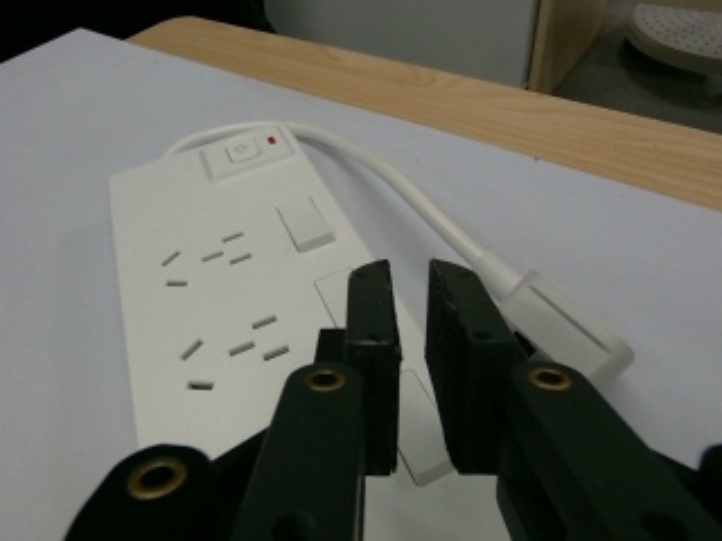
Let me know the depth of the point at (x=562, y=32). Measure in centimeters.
130.3
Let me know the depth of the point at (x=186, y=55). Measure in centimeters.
41.2
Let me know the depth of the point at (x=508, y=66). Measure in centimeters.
129.5
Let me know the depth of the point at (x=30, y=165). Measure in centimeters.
28.2
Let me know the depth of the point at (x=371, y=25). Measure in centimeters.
143.5
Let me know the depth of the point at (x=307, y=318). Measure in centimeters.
15.3
